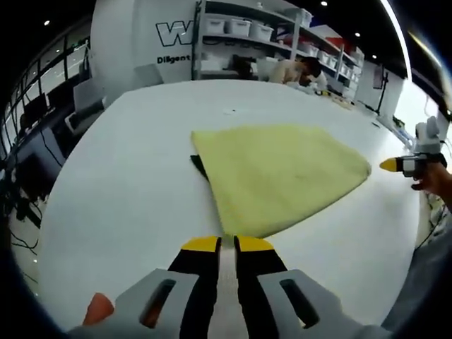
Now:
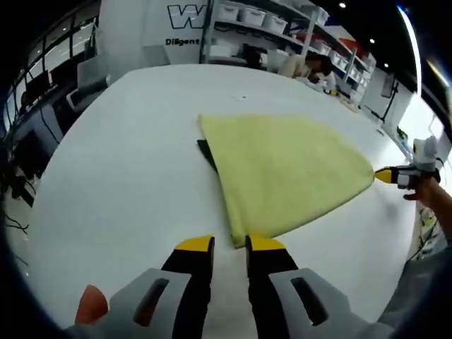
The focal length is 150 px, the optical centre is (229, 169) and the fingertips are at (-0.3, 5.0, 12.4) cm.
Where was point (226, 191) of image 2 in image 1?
[218, 199]
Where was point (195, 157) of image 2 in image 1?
[189, 171]
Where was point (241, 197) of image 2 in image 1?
[232, 203]
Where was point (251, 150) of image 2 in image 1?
[241, 160]
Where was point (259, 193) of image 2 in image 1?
[249, 198]
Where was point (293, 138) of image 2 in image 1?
[282, 144]
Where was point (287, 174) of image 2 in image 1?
[276, 179]
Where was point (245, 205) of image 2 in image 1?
[236, 210]
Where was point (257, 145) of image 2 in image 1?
[246, 155]
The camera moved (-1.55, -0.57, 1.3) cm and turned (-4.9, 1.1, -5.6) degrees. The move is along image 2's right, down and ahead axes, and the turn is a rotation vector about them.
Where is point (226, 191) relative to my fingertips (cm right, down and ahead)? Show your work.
Same point in image 1: (218, 199)
Lens distortion: small
Corrected for the turn = (218, 199) rotated by (4.9, -1.1, 5.6) degrees = (213, 185)
Disparity in x = 213 − 226 = -13 px
Pixels from centre = 213 − 229 = -16 px
Depth = (focal length × move right − pixels from centre × move ahead) ÷ disparity = (150 × (-1.55) − (-16) × 1.3) ÷ (-13) = (-232.5 − (-20.8)) ÷ (-13) = -211.7 ÷ (-13) = 16.3 cm
Right of the camera = (x − centre x) × depth ÷ focal length = (226 − 229) × 16.3 ÷ 150 = -0.3 cm
Down from the camera = (y − centre y) × depth ÷ focal length = (191 − 169) × 16.3 ÷ 150 = 2.4 cm
From the fingertips = (right, down, depth) − fingertips = (-0.3, 2.4, 16.3) − (-0.3, 5.0, 12.4) = (0.0, -2.6, 3.9) cm
Would the fingertips close on that exact spot? no
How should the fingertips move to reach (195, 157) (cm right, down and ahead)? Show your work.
Same point in image 1: (189, 171)
Lens distortion: small
Corrected for the turn = (189, 171) rotated by (4.9, -1.1, 5.6) degrees = (186, 154)
Disparity in x = 186 − 195 = -9 px, too small to triangulate
Depth by eye ≈ 19.8 cm
Right of the camera = (x − centre x) × depth ÷ focal length = (195 − 229) × 19.8 ÷ 150 = -4.5 cm
Down from the camera = (y − centre y) × depth ÷ focal length = (157 − 169) × 19.8 ÷ 150 = -1.6 cm
From the fingertips = (right, down, depth) − fingertips = (-4.5, -1.6, 19.8) − (-0.3, 5.0, 12.4) = (-4.2, -6.6, 7.4) cm
Would the fingertips close on that exact spot? no
